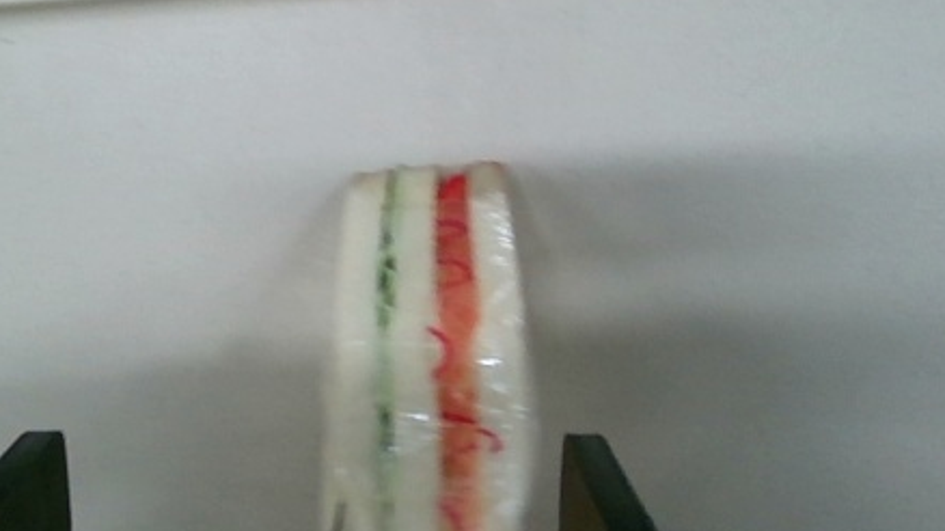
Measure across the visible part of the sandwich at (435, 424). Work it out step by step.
Physical size ≈ 4.9 cm
Opposite edges: (324, 424), (533, 424)
Size in the image = 533 - 324 = 209 px
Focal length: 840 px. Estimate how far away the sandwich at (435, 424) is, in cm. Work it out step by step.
Distance from the camera = focal length × physical size / size in the image = 840 × 4.9 / 209 = 19.7 cm
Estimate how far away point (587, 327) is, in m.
0.268
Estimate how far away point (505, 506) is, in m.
0.191
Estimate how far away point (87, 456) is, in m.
0.283
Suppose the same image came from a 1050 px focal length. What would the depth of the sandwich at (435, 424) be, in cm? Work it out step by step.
Distance from the camera = focal length × physical size / size in the image = 1050 × 4.9 / 209 = 24.6 cm
